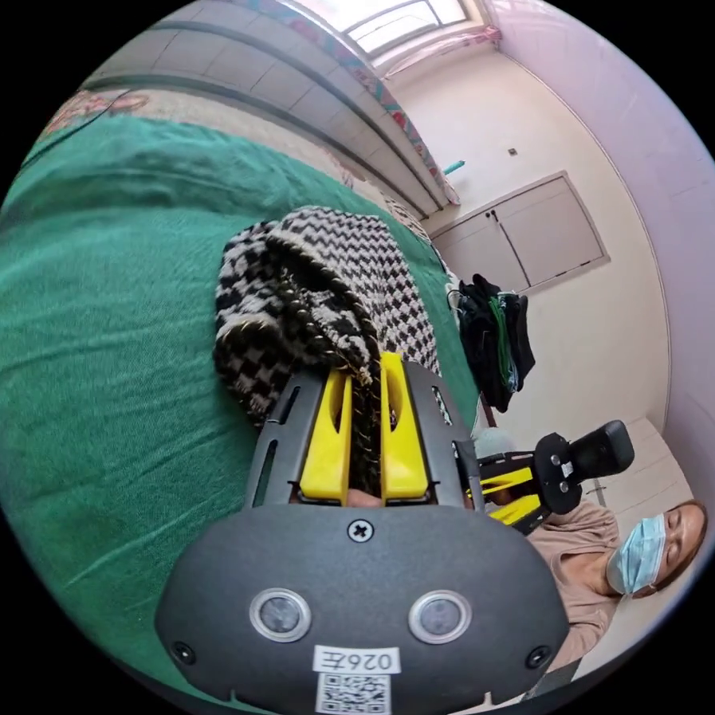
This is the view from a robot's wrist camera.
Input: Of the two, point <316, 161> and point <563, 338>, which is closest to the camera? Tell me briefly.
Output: It looks like point <316, 161> is nearer.
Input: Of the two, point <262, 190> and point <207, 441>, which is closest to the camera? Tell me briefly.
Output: It looks like point <207, 441> is nearer.
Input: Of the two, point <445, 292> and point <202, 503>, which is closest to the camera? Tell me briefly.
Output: It looks like point <202, 503> is nearer.
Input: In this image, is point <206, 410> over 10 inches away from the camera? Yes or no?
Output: No.
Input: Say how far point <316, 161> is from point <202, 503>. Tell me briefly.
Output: They're about 32.9 inches apart.
